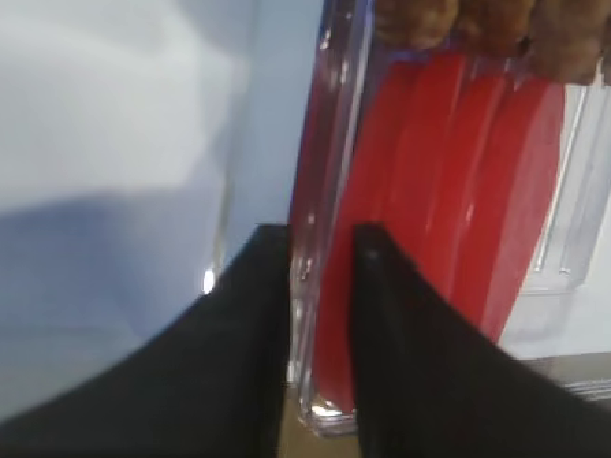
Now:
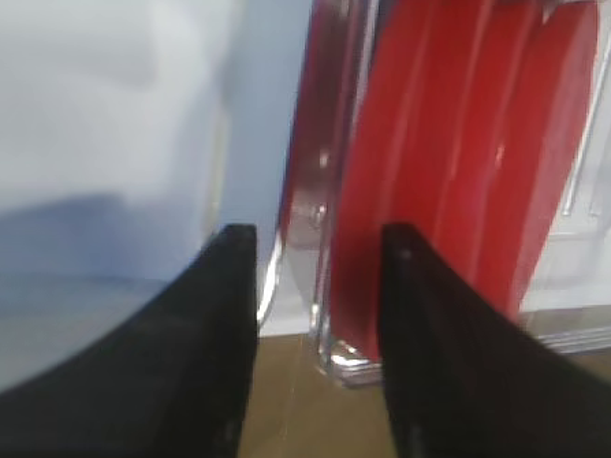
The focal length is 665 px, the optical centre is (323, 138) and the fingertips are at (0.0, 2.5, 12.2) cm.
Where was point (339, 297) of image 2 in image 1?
[320, 348]
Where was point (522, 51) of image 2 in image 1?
[490, 124]
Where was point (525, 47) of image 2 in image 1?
[493, 120]
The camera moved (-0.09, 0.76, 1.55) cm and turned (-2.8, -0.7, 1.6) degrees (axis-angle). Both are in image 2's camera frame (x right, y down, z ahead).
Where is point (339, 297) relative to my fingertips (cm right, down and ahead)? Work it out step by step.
In image 1: (320, 348)
Lens distortion: small, but there's too little parallax to triangulate reliably
Depth ≈ 12.5 cm
Right of the camera = (x - centre x) * depth / focal length = (339 - 323) * 12.5 / 665 = 0.3 cm
Down from the camera = (y - centre y) * depth / focal length = (297 - 138) * 12.5 / 665 = 3.0 cm
Offset = (right, down, depth) - fingertips = (0.3, 3.0, 12.5) - (0.0, 2.5, 12.2) = (0.3, 0.5, 0.3) cm
Between the fingers? yes
